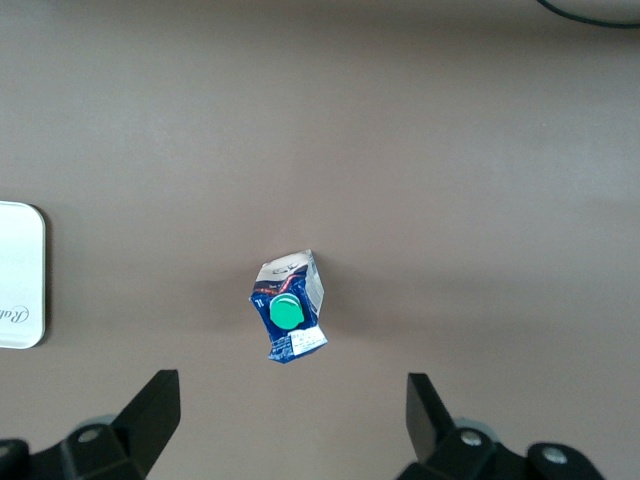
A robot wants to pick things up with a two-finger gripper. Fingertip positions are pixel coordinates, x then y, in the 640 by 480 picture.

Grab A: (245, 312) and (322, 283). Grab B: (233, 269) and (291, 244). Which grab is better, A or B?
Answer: A

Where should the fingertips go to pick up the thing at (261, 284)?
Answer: [[258, 325], [322, 301]]

